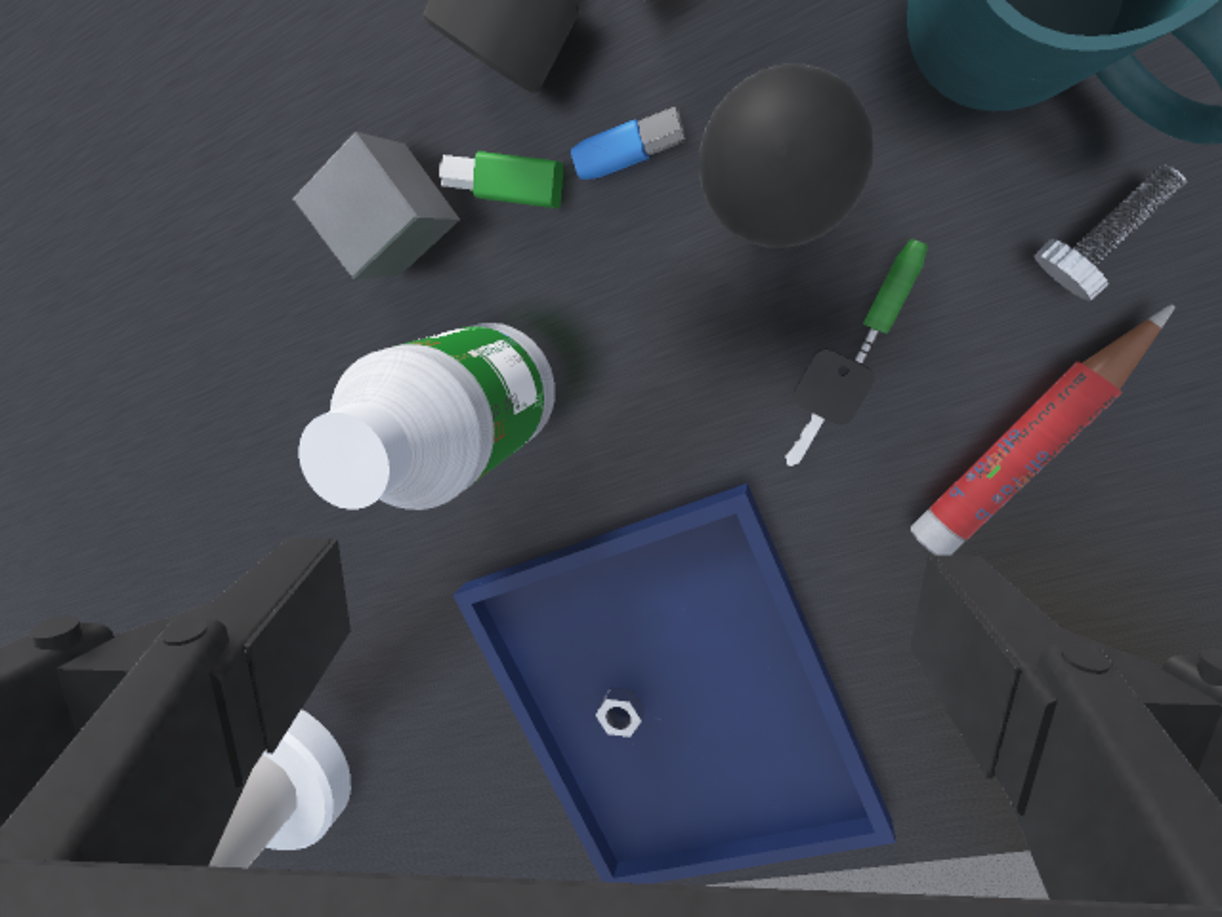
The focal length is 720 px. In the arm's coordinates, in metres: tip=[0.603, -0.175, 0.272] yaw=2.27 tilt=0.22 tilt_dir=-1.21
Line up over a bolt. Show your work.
Bolt: at (1110, 232)
Going straight down, the gripper lands at: (731, 373)
Gap right in the image ≈ 0.121 m
Gap up in the image ≈ 0.057 m
Image right, in the arm's axes = (cos(yaw), sin(yaw)) = (cos(2.27), sin(2.27)) = (-0.644, 0.765)
Image up, in the arm's axes = (-sin(yaw), cos(yaw)) = (-0.765, -0.644)
Move = gap right × image right + gap up × image up = 0.121 × (-0.644, 0.765) + 0.057 × (-0.765, -0.644) = (-0.122, 0.056) m
New position = tip + move = (0.603, -0.175) + (-0.122, 0.056) = (0.481, -0.119) m
Distance to move = √((-0.122)² + 0.056²) = 0.134 m
Lined up before the move (within 0.02 m)? 0.134 ≥ 0.02, so no
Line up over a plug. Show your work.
Plug: at (892, 293)
Going straight down, the gripper lands at: (731, 373)
Gap right in the image ≈ 0.057 m
Gap up in the image ≈ 0.034 m
Image right, in the arm's axes = (cos(yaw), sin(yaw)) = (cos(2.27), sin(2.27)) = (-0.644, 0.765)
Image up, in the arm's axes = (-sin(yaw), cos(yaw)) = (-0.765, -0.644)
Move = gap right × image right + gap up × image up = 0.057 × (-0.644, 0.765) + 0.034 × (-0.765, -0.644) = (-0.063, 0.022) m
New position = tip + move = (0.603, -0.175) + (-0.063, 0.022) = (0.540, -0.153) m
Distance to move = √((-0.063)² + 0.022²) = 0.067 m
Lined up before the move (within 0.02 m)? 0.067 ≥ 0.02, so no
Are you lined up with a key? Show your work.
Key: at (829, 394)
Going straight down, the gripper lands at: (731, 373)
Gap right in the image ≈ 0.040 m
Gap up in the image ≈ -0.006 m
Image right, in the arm's axes = (cos(yaw), sin(yaw)) = (cos(2.27), sin(2.27)) = (-0.644, 0.765)
Image up, in the arm's axes = (-sin(yaw), cos(yaw)) = (-0.765, -0.644)
Move = gap right × image right + gap up × image up = 0.040 × (-0.644, 0.765) + (-0.006) × (-0.765, -0.644) = (-0.021, 0.034) m
New position = tip + move = (0.603, -0.175) + (-0.021, 0.034) = (0.582, -0.141) m
Distance to move = √((-0.021)² + 0.034²) = 0.040 m
Lined up (within 0.02 m)? 0.040 ≥ 0.02, so no
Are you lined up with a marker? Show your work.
Marker: at (1035, 440)
Going straight down, the gripper lands at: (731, 373)
Gap right in the image ≈ 0.111 m
Gap up in the image ≈ -0.015 m
Image right, in the arm's axes = (cos(yaw), sin(yaw)) = (cos(2.27), sin(2.27)) = (-0.644, 0.765)
Image up, in the arm's axes = (-sin(yaw), cos(yaw)) = (-0.765, -0.644)
Move = gap right × image right + gap up × image up = 0.111 × (-0.644, 0.765) + (-0.015) × (-0.765, -0.644) = (-0.060, 0.095) m
New position = tip + move = (0.603, -0.175) + (-0.060, 0.095) = (0.543, -0.080) m
Distance to move = √((-0.060)² + 0.095²) = 0.112 m
Lined up (within 0.02 m)? 0.112 ≥ 0.02, so no
